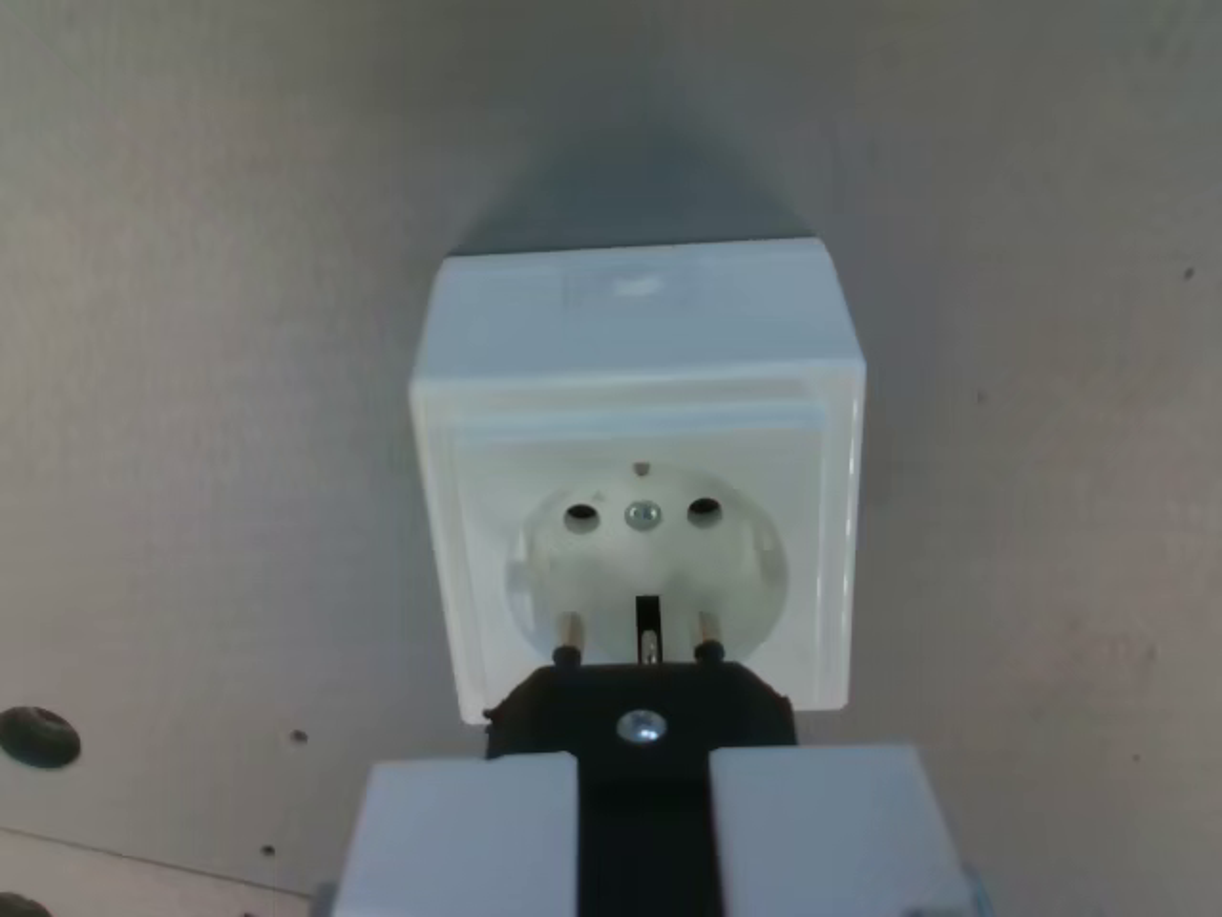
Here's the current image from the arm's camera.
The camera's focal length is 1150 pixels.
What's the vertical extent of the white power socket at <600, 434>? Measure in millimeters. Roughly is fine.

51

